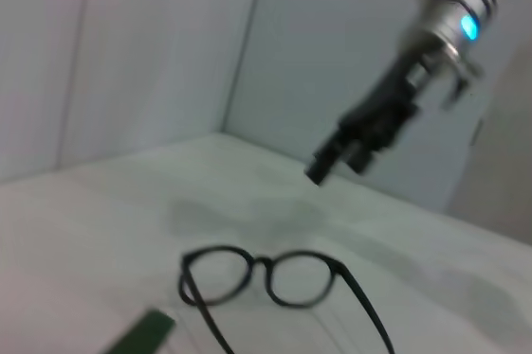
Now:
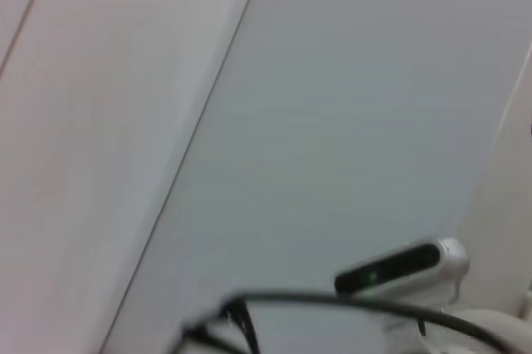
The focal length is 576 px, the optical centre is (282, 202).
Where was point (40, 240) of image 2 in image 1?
[158, 29]
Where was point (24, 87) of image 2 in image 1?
out of view
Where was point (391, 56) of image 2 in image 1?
out of view
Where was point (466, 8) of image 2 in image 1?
out of view
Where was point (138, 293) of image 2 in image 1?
[245, 74]
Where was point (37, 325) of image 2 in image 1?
[169, 101]
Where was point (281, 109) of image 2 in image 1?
out of view
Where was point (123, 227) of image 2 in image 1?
[222, 14]
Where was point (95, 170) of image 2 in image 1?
out of view
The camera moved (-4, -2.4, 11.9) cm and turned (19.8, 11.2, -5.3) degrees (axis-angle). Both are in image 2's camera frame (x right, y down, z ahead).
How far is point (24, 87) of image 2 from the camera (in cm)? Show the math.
In image 1: out of view, so can't triangulate
Depth by eye ≈ 48.0 cm
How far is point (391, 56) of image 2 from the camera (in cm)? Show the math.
In image 1: out of view, so can't triangulate
Depth by eye ≈ 78.7 cm
